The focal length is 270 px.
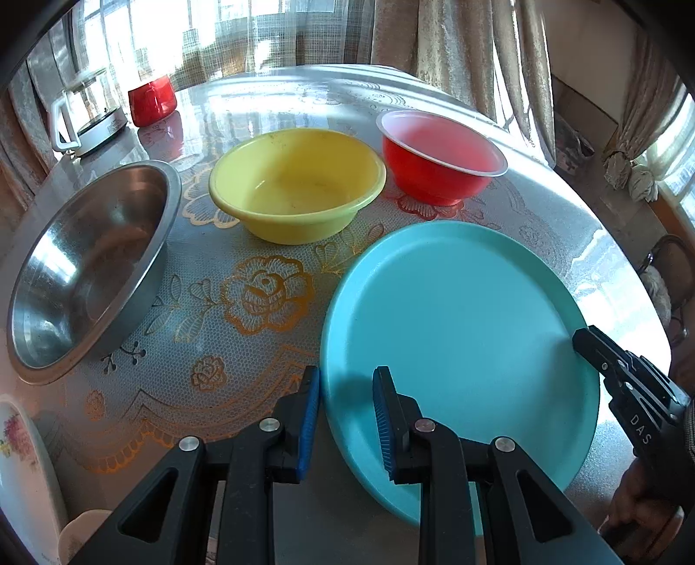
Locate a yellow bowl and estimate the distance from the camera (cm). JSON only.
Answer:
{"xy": [298, 183], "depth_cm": 19.7}

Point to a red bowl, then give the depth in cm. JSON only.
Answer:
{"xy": [439, 163], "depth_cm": 15.1}

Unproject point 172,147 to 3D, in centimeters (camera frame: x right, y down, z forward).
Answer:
(-21.9, -19.8, 24.3)

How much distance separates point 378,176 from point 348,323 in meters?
0.093

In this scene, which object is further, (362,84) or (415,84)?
(415,84)

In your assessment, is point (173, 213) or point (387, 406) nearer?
point (387, 406)

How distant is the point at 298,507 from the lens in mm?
98

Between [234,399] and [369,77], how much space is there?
0.655m

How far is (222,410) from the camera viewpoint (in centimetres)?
11.8

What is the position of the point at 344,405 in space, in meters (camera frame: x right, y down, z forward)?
(0.000, 0.047, 0.118)

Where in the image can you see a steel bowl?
[87,265]

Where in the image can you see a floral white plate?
(21, 478)

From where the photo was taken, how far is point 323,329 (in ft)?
0.439

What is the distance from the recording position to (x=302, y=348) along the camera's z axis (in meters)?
0.139

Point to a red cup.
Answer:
[152,104]

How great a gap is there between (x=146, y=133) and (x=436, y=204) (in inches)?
17.93

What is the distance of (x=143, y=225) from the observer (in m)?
0.154

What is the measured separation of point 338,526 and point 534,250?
0.843 ft

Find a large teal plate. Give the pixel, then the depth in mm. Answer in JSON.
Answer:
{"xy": [461, 330], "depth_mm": 149}

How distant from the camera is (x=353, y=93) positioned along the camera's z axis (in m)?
0.355

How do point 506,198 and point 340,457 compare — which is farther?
point 506,198

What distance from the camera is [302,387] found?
101 mm

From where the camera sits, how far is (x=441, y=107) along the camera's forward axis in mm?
369
